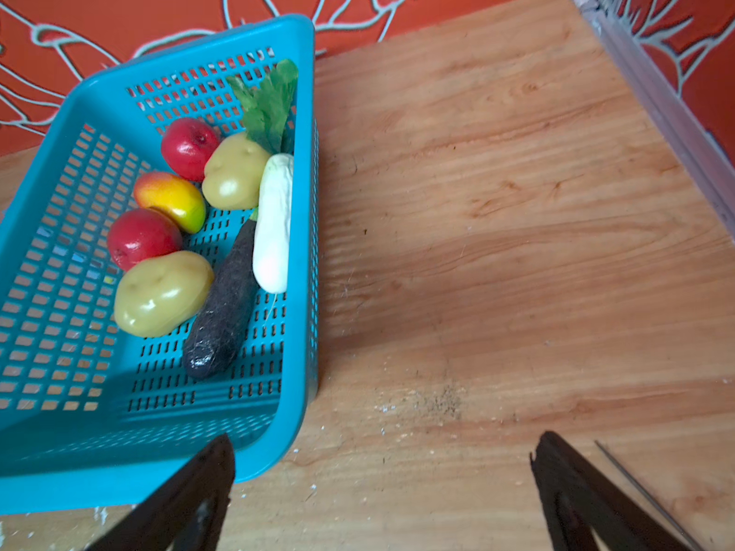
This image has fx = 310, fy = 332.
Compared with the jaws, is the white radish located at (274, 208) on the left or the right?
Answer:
left
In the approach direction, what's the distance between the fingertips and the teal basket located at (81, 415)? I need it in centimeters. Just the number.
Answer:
12.2
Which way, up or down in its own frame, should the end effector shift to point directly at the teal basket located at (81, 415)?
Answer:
down
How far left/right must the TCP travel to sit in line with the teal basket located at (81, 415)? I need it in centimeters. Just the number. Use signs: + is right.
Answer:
-25.1
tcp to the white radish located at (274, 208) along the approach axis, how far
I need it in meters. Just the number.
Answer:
0.207
